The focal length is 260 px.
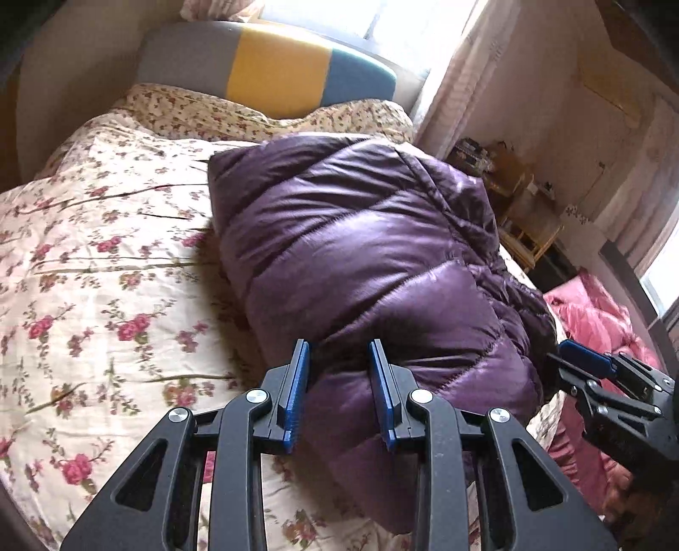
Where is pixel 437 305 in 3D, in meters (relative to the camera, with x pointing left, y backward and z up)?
(-0.050, -0.126, -0.011)

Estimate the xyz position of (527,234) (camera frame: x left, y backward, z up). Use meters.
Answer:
(-1.350, -1.511, 0.360)

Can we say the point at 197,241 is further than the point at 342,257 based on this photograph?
Yes

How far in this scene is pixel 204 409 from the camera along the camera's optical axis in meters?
0.140

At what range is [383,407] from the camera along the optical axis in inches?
3.13

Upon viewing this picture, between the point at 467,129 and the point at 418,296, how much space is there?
207.3 centimetres

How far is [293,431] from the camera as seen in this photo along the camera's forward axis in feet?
0.234

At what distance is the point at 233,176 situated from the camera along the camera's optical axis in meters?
0.190

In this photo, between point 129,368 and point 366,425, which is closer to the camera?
point 366,425

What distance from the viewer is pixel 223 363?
0.557ft

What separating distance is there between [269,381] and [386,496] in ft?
0.238

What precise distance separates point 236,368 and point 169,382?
0.169ft

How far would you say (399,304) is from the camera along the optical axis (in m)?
0.123

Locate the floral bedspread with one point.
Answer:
[85, 254]

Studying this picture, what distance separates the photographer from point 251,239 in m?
0.163

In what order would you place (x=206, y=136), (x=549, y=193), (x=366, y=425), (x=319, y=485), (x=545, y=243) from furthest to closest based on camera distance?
(x=549, y=193) → (x=545, y=243) → (x=206, y=136) → (x=319, y=485) → (x=366, y=425)

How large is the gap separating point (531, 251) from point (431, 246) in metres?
1.890

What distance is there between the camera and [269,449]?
6.5cm
